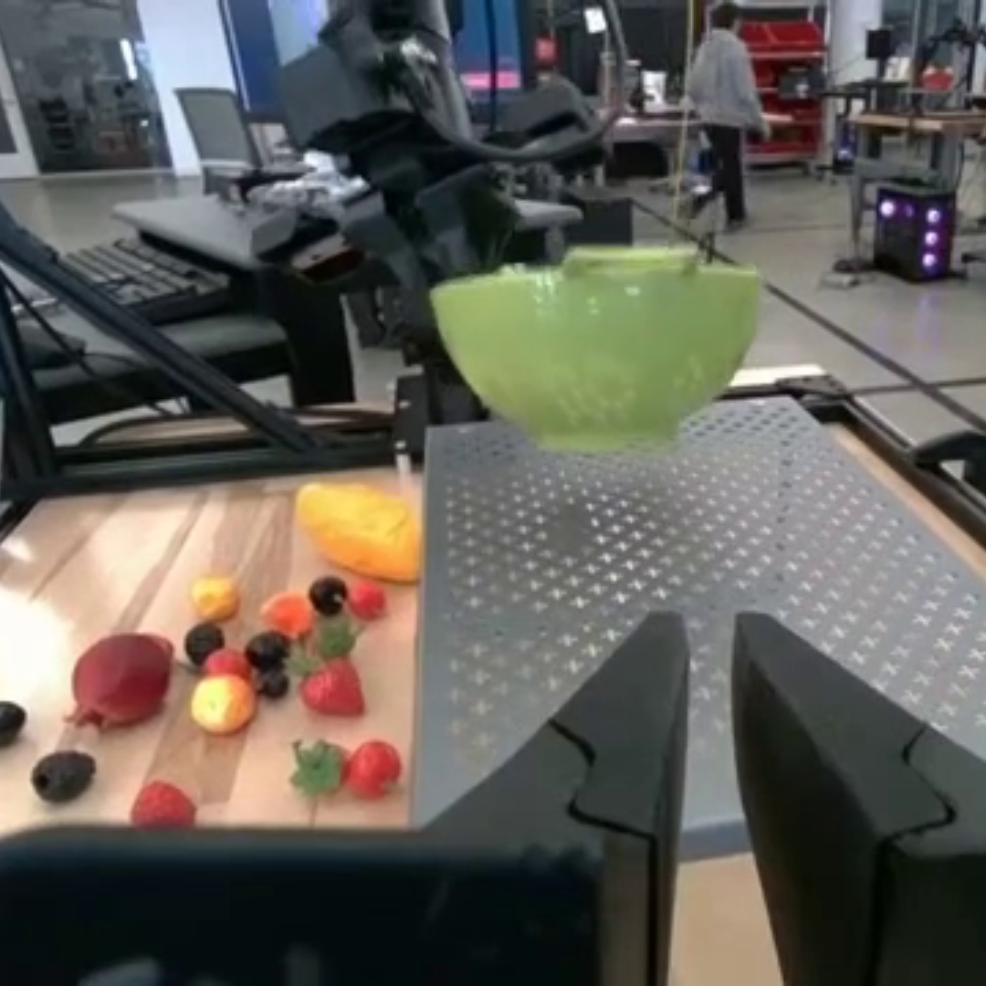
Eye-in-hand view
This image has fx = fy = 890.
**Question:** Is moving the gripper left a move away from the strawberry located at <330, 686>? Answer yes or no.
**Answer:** No

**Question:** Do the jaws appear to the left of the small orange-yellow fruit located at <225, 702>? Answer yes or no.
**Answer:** No

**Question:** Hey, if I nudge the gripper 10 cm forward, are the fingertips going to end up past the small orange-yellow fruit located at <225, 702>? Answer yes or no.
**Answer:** No

